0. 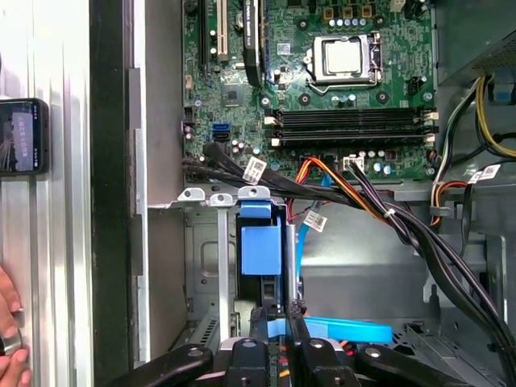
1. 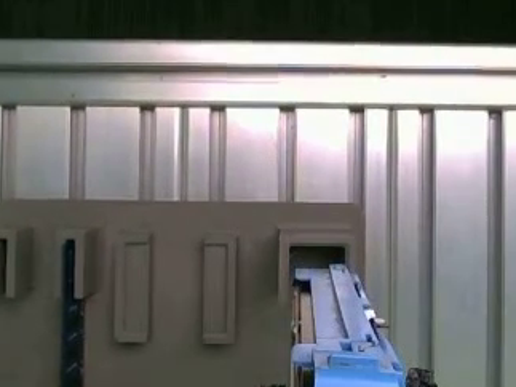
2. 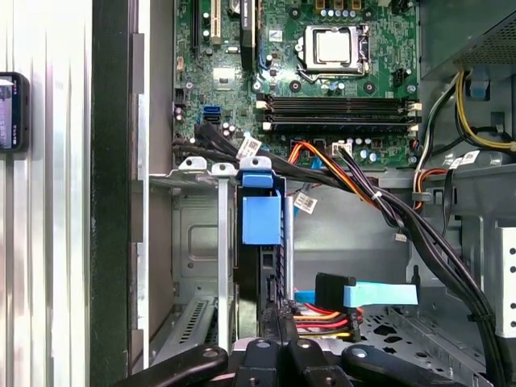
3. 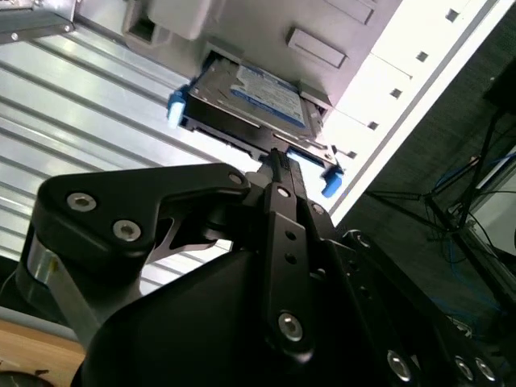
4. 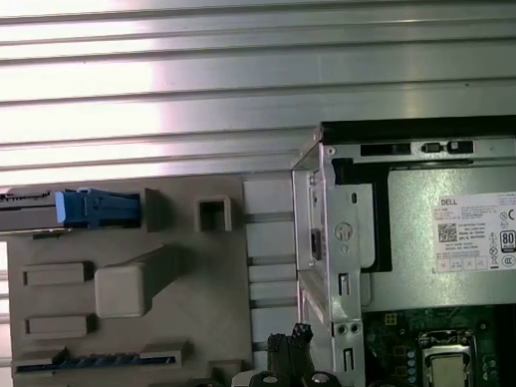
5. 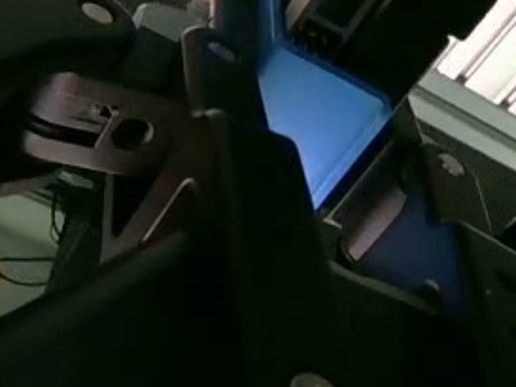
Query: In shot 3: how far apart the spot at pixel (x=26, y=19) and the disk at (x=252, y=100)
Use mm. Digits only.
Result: 197
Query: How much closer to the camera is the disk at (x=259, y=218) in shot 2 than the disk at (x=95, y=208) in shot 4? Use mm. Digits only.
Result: 65
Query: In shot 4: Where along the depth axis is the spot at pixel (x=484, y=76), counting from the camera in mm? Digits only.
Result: 376
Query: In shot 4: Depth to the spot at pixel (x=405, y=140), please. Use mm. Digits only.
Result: 204
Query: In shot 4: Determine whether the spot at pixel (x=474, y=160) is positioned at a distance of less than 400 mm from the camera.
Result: Yes.
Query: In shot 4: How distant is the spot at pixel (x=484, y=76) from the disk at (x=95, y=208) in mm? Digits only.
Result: 367
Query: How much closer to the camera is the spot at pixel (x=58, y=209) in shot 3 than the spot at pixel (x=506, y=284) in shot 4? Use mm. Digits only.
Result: 142
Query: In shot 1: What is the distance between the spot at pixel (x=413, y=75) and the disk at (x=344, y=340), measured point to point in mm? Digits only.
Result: 224
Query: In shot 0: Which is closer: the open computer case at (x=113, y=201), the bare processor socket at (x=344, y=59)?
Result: open computer case
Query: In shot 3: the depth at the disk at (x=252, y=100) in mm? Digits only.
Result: 220
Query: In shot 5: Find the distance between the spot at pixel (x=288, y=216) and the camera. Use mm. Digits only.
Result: 87
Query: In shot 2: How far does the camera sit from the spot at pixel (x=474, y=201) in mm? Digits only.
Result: 241
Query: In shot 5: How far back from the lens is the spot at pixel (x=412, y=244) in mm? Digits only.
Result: 115
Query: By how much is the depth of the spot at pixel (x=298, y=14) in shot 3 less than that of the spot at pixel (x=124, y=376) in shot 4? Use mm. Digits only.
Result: 68
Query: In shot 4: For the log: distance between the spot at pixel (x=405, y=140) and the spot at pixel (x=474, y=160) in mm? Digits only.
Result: 41
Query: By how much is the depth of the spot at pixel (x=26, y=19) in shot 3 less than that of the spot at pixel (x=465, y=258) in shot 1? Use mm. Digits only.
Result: 107
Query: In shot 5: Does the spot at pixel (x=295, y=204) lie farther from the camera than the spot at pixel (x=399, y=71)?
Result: No.
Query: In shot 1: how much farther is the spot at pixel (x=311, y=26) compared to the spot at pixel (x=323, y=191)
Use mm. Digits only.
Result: 794
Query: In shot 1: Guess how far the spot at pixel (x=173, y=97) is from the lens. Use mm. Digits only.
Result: 360
